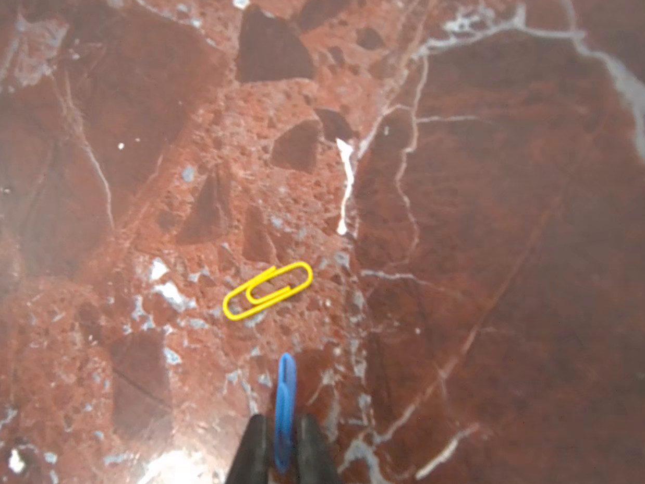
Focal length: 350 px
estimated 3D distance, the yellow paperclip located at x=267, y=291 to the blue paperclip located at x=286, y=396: 1.1in.
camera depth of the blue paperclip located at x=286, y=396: 4.0in.
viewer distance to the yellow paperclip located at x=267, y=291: 4.1in.
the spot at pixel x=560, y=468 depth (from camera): 3.8in.
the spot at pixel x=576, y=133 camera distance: 4.1in.
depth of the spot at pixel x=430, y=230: 4.1in.
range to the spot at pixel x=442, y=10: 4.3in.
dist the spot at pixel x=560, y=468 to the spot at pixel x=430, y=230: 2.4in.
